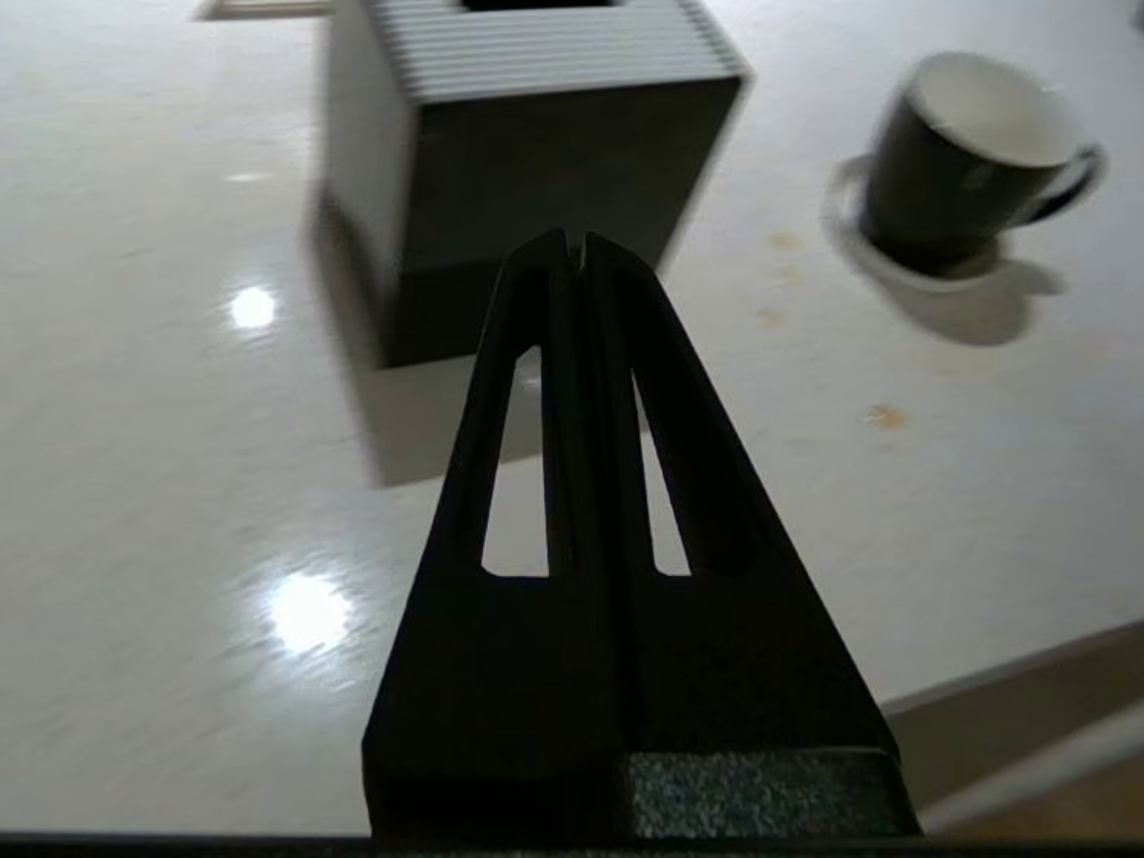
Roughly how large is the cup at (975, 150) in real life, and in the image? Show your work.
True span ≈ 12.1 cm
Opposite edges: (865, 238), (1052, 89)
Apparent span = √((1052 - 865)² + (238 - 89)²) = 239 px
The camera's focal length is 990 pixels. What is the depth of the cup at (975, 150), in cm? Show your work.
Depth = focal length × true span / apparent span = 990 × 12.1 / 239 = 50.1 cm
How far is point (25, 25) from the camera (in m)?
0.578
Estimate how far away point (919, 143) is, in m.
0.498
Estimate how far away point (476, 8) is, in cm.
41.6
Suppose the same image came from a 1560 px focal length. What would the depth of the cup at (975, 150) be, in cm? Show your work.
Depth = focal length × true span / apparent span = 1560 × 12.1 / 239 = 79.0 cm
